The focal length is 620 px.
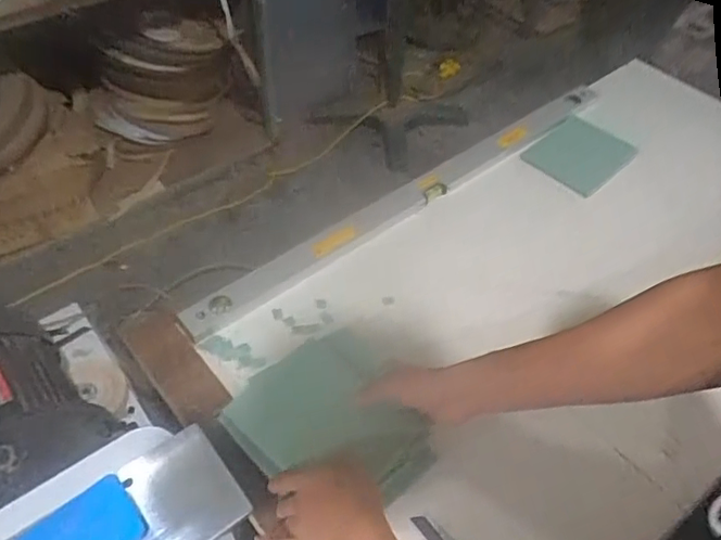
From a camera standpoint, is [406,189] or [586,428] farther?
[406,189]

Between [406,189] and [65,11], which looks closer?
[406,189]

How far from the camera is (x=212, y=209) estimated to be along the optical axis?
233.2cm

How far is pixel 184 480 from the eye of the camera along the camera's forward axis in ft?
2.322

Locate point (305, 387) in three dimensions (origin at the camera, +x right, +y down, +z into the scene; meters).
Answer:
(-0.069, 0.147, 0.770)

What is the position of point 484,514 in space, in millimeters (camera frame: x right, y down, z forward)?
(155, 305, 767)

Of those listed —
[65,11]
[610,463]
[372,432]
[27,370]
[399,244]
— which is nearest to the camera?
[372,432]

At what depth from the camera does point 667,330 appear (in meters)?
0.538

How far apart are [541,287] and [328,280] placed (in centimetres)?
35.0

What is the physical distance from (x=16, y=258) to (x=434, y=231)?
149.6 cm

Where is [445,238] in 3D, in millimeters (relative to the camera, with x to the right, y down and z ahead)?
(152, -57, 1093)

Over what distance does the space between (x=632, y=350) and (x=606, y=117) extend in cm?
89.1

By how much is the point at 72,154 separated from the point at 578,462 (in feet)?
5.639

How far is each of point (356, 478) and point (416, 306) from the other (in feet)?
1.404

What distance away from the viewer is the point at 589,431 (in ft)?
2.741

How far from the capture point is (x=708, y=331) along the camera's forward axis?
52.3 centimetres

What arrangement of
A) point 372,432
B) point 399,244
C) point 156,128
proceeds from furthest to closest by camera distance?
point 156,128 → point 399,244 → point 372,432

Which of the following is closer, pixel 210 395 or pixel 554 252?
pixel 210 395

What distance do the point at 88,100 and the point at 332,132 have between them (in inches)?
42.49

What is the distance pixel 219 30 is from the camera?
1960mm

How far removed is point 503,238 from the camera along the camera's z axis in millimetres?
1098

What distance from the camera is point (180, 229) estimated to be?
227.6cm

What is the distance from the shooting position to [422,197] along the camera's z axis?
1.142 meters
